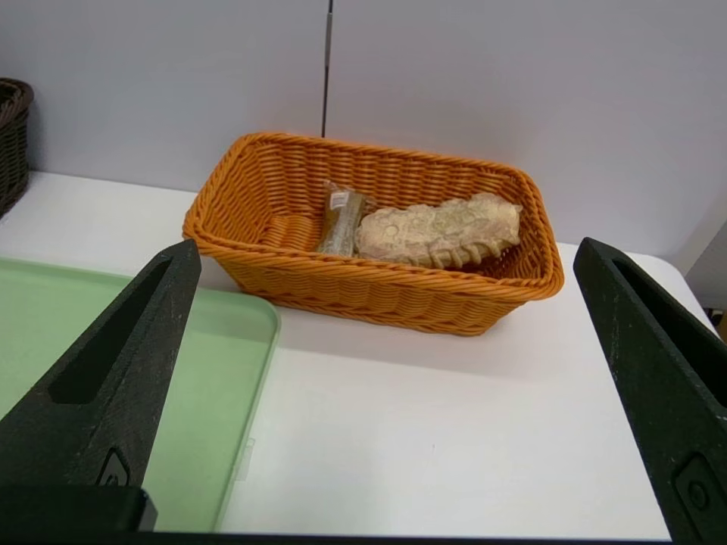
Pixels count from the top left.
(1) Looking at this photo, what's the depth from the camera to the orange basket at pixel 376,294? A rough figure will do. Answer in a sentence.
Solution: The orange basket at pixel 376,294 sits 39 cm from the camera.
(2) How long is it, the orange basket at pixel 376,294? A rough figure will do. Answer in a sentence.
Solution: Lengthwise, the orange basket at pixel 376,294 comes in at around 29 cm.
